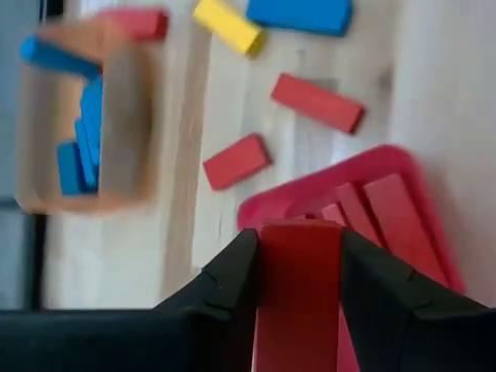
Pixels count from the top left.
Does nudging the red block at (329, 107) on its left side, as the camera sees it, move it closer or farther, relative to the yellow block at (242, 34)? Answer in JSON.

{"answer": "farther"}

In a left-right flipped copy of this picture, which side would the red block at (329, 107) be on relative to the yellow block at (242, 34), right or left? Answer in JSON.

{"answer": "left"}

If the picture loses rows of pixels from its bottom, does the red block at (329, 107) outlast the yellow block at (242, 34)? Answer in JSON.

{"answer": "no"}

